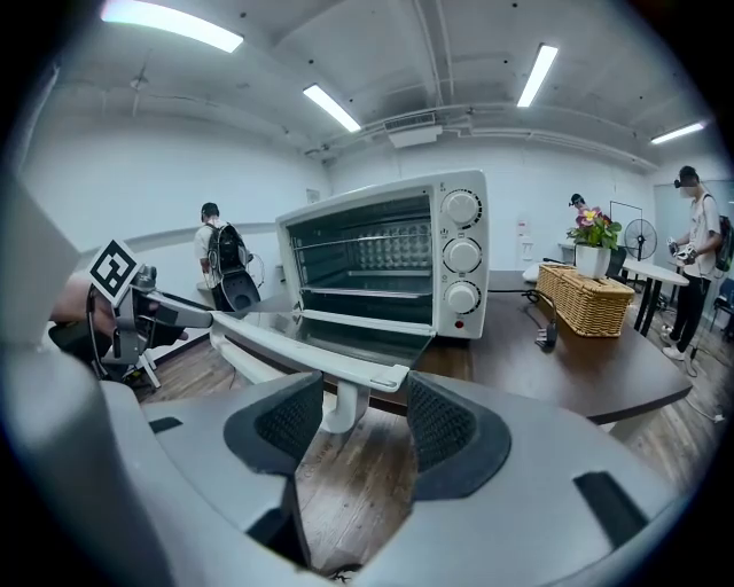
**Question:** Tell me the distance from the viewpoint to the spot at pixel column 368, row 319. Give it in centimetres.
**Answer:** 34.3 centimetres

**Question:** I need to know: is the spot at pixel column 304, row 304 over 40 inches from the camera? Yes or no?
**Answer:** No

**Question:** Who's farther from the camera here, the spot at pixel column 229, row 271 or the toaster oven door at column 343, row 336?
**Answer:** The spot at pixel column 229, row 271

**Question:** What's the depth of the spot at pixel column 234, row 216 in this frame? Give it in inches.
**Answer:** 80.3 inches

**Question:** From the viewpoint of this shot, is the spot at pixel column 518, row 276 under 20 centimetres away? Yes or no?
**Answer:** No

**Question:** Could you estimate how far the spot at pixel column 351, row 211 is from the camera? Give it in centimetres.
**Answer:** 29.8 centimetres

